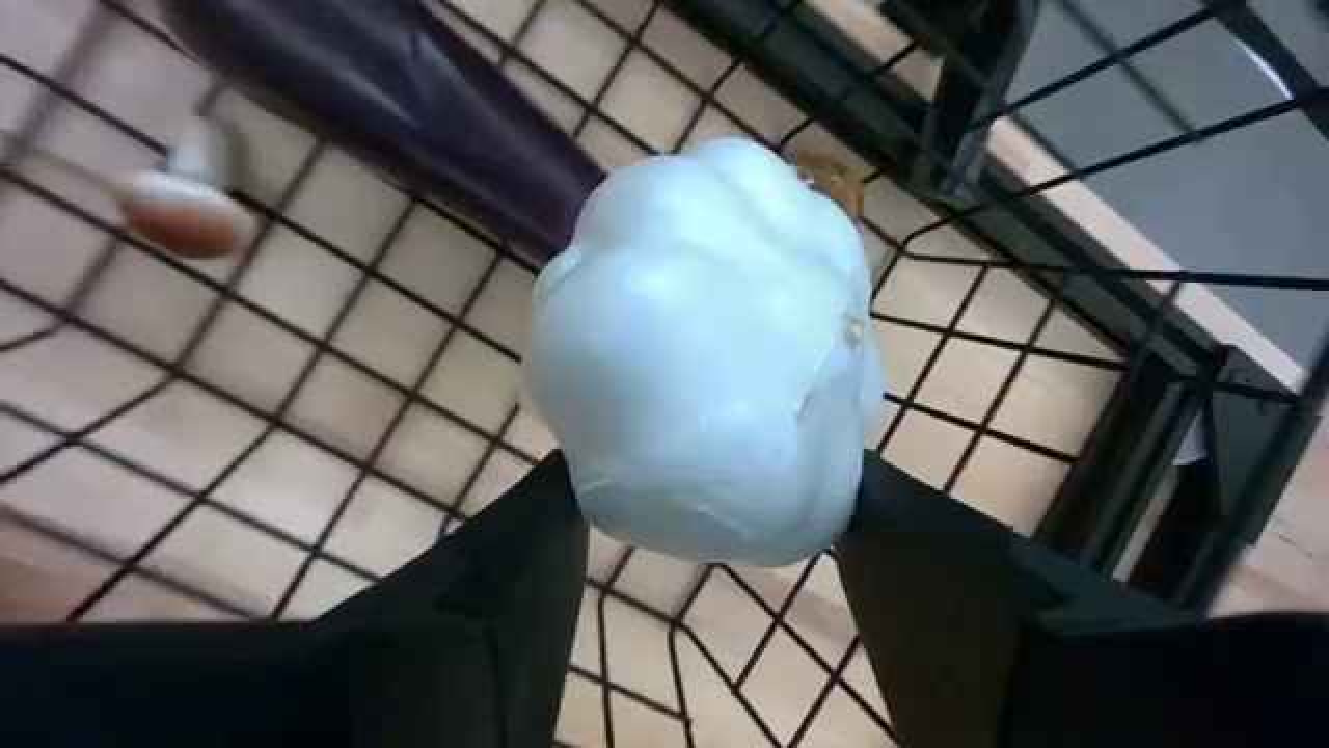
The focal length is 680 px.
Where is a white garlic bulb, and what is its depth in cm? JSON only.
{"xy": [707, 356], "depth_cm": 7.9}
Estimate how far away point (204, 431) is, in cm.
18.9
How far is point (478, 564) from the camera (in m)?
0.07
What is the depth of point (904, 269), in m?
0.24
